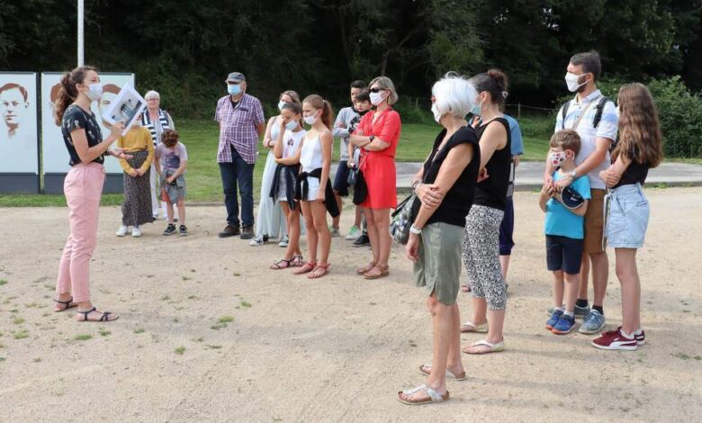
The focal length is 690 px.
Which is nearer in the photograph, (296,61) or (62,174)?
(62,174)

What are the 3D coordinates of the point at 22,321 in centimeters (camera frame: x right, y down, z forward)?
(-259, 87, 543)

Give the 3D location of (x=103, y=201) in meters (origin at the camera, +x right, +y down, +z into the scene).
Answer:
(-3.92, -0.16, 10.93)

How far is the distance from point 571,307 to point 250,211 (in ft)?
15.1

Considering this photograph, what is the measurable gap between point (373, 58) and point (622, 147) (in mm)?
35128

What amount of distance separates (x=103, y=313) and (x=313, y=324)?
1694mm

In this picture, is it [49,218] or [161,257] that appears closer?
[161,257]

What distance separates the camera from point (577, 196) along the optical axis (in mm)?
5164

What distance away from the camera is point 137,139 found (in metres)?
8.79

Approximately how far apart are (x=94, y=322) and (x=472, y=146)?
3397 millimetres

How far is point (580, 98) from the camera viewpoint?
210 inches

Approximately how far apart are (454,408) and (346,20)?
36119 millimetres

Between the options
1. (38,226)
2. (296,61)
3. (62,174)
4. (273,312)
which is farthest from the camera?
(296,61)

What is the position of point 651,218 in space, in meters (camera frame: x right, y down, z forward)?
(4.39, 0.10, 10.05)

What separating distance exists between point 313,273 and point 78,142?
2.60m

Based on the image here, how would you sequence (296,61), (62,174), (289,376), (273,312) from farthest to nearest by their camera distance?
(296,61), (62,174), (273,312), (289,376)

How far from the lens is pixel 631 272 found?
491 cm

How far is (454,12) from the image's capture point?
37.1 metres

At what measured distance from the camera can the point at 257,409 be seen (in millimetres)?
3984

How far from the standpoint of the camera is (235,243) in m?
8.38

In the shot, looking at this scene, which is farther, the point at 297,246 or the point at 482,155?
the point at 297,246

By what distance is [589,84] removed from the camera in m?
5.22

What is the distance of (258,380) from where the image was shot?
4.39 m
